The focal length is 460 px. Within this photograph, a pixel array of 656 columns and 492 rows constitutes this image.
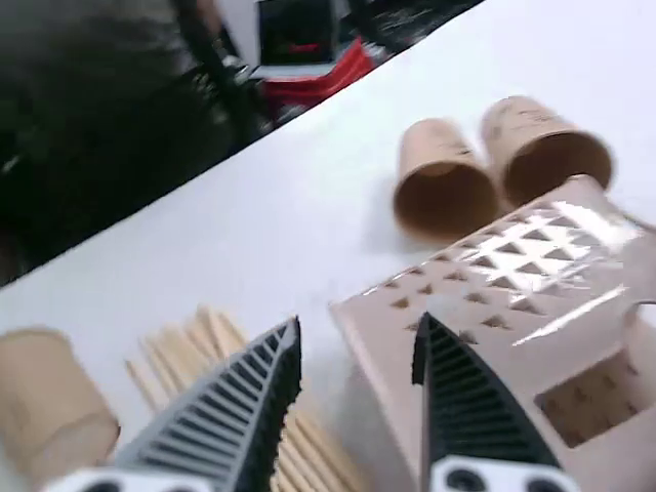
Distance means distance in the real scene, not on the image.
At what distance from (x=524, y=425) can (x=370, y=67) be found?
1394 mm

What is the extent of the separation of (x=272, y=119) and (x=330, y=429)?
1241 mm

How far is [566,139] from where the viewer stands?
1.058 feet

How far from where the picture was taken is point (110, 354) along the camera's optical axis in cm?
36.5

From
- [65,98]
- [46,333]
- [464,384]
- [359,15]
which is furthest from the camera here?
[359,15]

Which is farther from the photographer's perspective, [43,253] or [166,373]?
[43,253]

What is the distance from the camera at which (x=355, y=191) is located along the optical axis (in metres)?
0.408

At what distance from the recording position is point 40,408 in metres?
0.273

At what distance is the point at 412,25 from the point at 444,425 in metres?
2.404

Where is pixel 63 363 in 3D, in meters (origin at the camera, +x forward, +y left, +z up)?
(0.314, 0.179, -0.079)

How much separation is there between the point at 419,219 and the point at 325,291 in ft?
0.286

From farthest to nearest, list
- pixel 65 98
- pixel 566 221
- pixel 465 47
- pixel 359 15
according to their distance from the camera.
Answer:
pixel 359 15, pixel 65 98, pixel 465 47, pixel 566 221

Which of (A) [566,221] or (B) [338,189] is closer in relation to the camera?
(A) [566,221]

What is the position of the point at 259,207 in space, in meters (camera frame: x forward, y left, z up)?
(0.435, 0.065, 0.037)

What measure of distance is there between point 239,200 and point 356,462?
0.278 meters

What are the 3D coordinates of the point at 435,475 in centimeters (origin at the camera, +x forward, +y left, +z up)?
(7.2, -1.7, -3.6)

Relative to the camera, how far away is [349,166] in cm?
43.4

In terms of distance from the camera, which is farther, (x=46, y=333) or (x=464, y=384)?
(x=46, y=333)

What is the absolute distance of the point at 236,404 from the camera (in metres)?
0.096

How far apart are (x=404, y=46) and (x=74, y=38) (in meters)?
1.739

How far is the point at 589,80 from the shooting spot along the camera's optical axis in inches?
16.21

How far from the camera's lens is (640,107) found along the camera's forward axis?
1.215 feet

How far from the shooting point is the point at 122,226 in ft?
1.594
